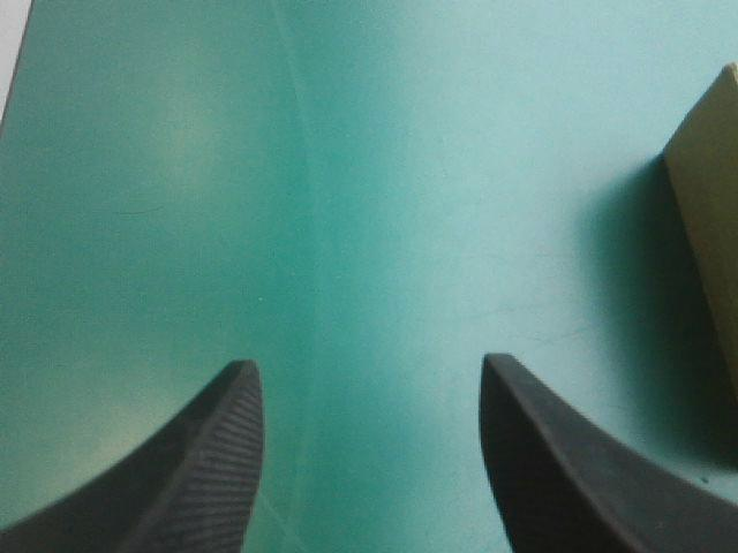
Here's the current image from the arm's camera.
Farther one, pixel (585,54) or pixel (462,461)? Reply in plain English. For pixel (585,54) versus pixel (462,461), the deeper object is pixel (585,54).
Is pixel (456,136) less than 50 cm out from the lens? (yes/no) Yes
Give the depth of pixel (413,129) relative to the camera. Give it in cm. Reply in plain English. The camera's distance to pixel (413,129) comes out to 33.3 cm.
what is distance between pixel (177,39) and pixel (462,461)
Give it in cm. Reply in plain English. The distance from pixel (177,39) to pixel (462,461) is 29.5 cm.
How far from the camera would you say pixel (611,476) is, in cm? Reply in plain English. The depth of pixel (611,476) is 7.3 cm.
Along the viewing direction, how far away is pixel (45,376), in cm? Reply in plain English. The camera's distance to pixel (45,376) comes out to 30.4 cm.
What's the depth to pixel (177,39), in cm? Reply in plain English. In camera coordinates, pixel (177,39) has a depth of 35.3 cm.
